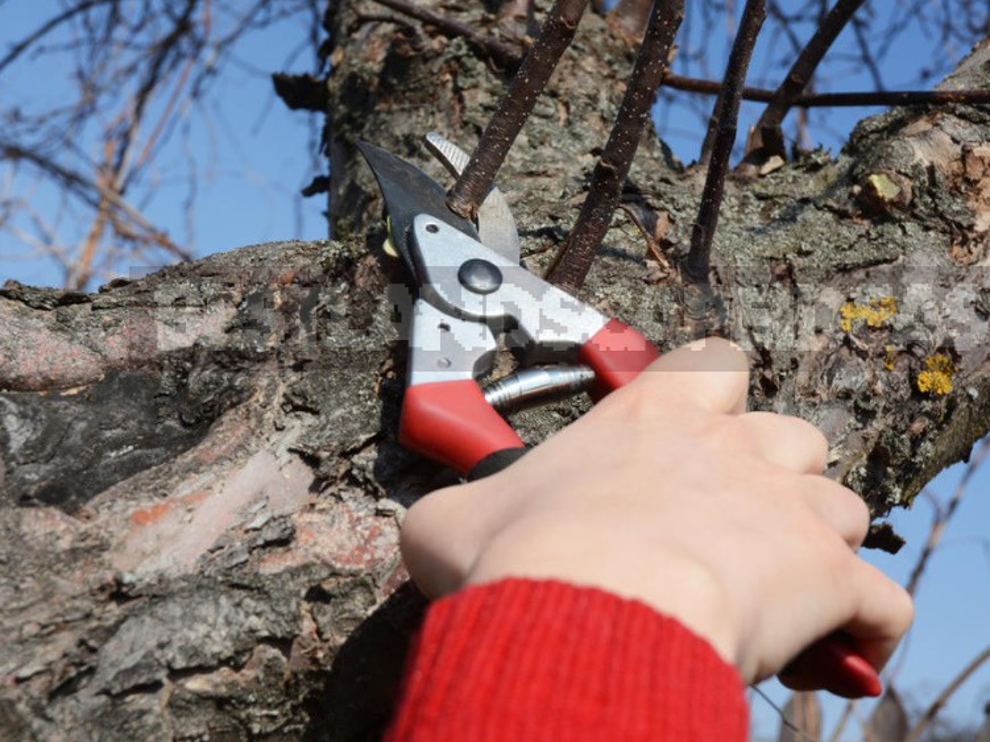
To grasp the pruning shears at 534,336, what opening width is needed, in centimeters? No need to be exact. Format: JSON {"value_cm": 6}
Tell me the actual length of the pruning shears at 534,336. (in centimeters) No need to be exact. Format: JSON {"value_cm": 18}
